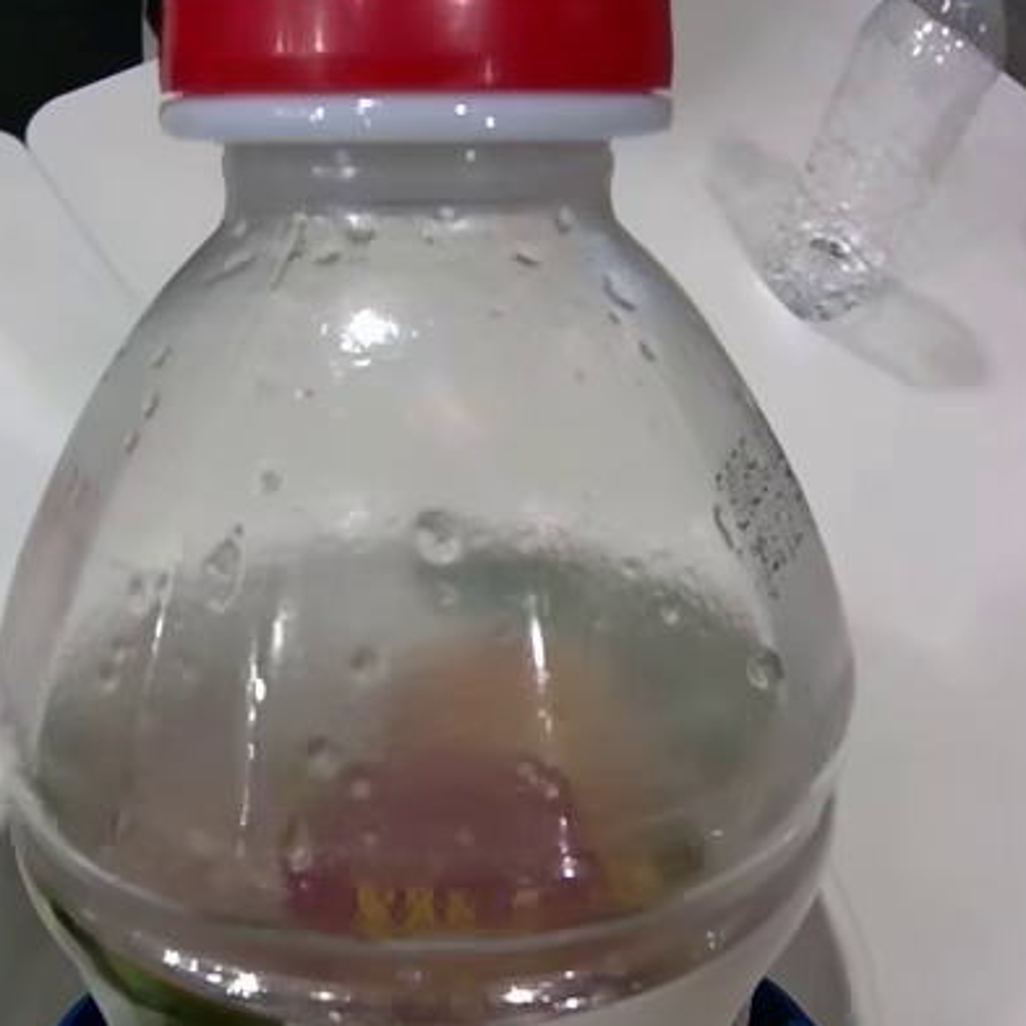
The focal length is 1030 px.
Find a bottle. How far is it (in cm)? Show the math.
Pixel: (922, 66)
Edge pixels: (842, 81), (956, 143)
Span in pixels = sqrt((956 - 842)^2 + (143 - 81)^2) = 130 px
True span ≈ 6.5 cm
Distance = focal length * true span / span in pixels = 1030 * 6.5 / 130 = 51.5 cm
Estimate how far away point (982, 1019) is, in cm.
44.2
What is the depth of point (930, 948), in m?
0.456
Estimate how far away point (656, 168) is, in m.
0.660
